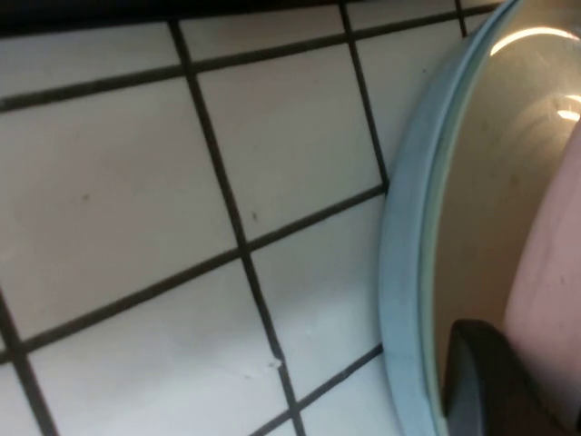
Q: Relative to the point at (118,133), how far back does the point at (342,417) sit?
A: 1.3 in
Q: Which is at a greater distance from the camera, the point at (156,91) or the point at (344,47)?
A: the point at (344,47)
